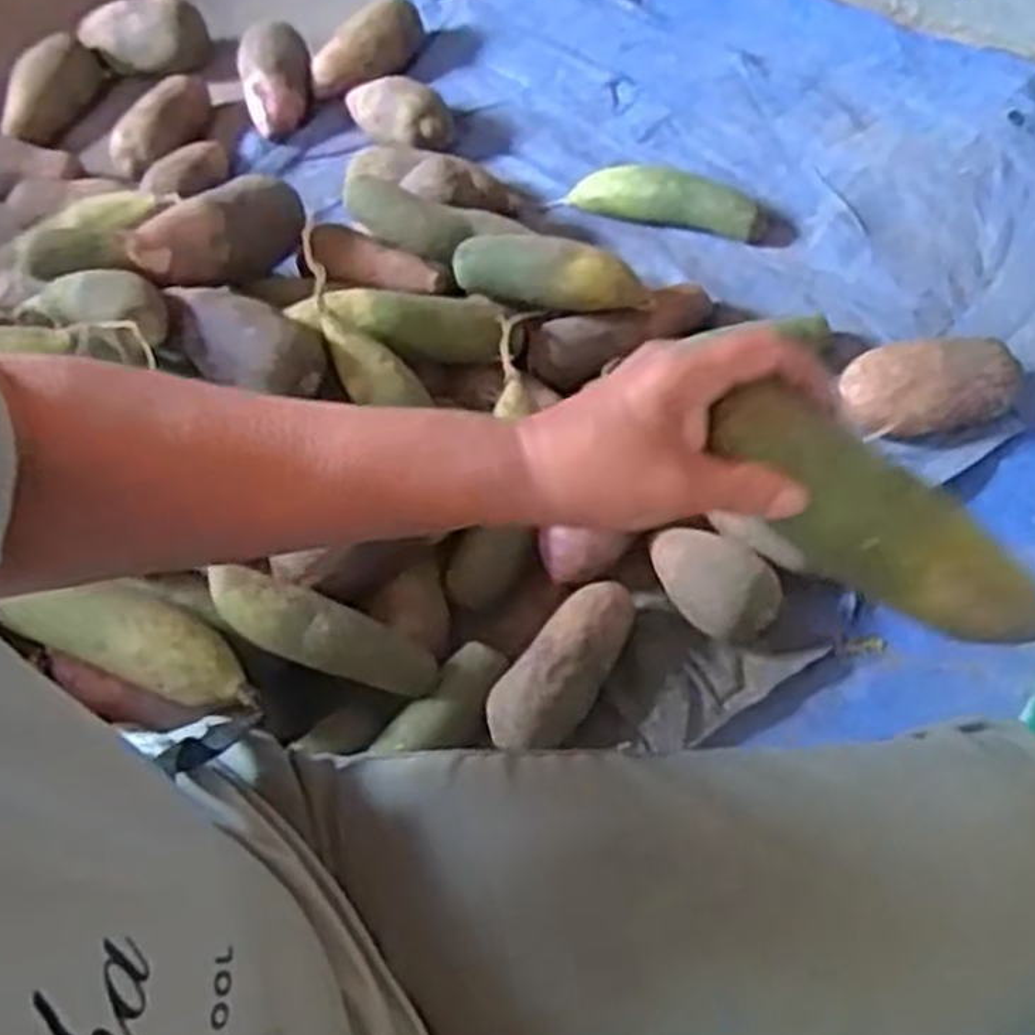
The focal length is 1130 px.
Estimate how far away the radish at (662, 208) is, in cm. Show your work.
Endpoints: (568, 191), (791, 229)
True size ~ 22.7 cm
Apparent size = sqrt((791 - 568)**2 + (229 - 191)**2) = 226 px
Depth = focal length * true size / apparent size = 1130 * 22.7 / 226 = 113.5 cm
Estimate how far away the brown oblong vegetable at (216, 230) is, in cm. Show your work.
Endpoints: (136, 268), (301, 200)
True size ~ 15.2 cm
Apparent size = sqrt((301 - 136)**2 + (268 - 200)**2) = 178 px
Depth = focal length * true size / apparent size = 1130 * 15.2 / 178 = 96.5 cm
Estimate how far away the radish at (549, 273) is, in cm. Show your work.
Endpoints: (453, 256), (649, 293)
True size ~ 17.6 cm
Apparent size = sqrt((649 - 453)**2 + (293 - 256)**2) = 199 px
Depth = focal length * true size / apparent size = 1130 * 17.6 / 199 = 99.9 cm
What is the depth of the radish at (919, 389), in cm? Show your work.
Endpoints: (839, 396), (1023, 382)
True size ~ 16.1 cm
Apparent size = sqrt((1023 - 839)**2 + (396 - 382)**2) = 185 px
Depth = focal length * true size / apparent size = 1130 * 16.1 / 185 = 98.3 cm
